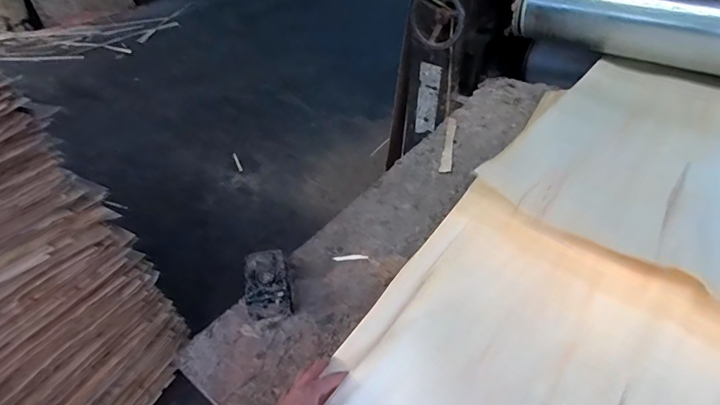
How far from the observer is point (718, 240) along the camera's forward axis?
0.636 meters

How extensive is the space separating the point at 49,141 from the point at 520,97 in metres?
1.175

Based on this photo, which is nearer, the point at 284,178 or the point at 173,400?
the point at 173,400

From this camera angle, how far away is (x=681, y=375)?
54.4 centimetres

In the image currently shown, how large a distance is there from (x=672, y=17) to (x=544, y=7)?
0.294 meters

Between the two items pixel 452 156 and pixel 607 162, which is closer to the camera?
pixel 607 162

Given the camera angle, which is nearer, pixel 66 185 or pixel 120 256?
pixel 66 185

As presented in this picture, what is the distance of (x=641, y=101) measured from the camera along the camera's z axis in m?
0.971

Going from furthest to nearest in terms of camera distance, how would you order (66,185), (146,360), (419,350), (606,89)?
(146,360), (606,89), (66,185), (419,350)

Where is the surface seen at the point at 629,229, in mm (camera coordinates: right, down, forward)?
(451, 46, 677)

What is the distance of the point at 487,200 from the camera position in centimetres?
77.2

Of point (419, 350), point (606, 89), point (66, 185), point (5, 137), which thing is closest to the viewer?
point (419, 350)

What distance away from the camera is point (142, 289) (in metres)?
1.122

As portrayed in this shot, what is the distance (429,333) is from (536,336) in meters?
0.159

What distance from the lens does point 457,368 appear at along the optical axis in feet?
1.786

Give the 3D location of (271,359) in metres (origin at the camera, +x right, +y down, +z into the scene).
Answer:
(-0.141, 0.249, 0.644)

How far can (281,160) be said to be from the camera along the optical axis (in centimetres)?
228.2

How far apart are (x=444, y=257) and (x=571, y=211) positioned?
0.790 feet

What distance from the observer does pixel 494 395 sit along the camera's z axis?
20.51 inches

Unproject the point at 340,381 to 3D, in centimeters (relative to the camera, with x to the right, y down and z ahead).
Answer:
(-2.5, 23.0, 51.8)

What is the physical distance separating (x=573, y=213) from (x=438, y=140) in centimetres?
42.2

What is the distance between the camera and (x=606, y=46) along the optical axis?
1139mm

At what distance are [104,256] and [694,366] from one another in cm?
116.8
